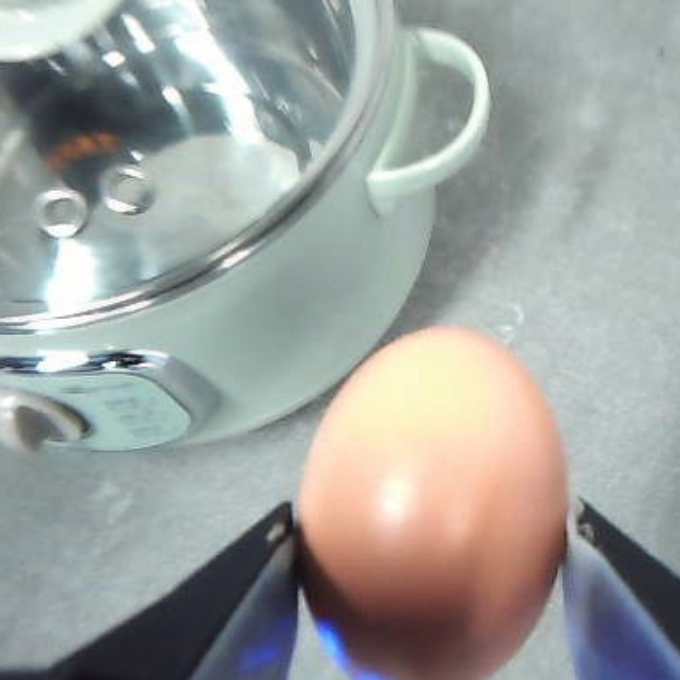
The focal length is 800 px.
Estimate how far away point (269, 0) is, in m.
0.371
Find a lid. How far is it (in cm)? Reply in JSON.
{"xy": [130, 121], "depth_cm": 42.3}
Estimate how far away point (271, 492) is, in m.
0.374
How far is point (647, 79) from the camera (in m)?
0.449
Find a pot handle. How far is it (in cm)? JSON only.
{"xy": [428, 45], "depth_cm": 31.3}
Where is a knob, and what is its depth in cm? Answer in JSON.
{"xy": [24, 419], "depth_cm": 29.5}
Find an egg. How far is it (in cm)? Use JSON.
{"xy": [431, 504], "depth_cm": 10.5}
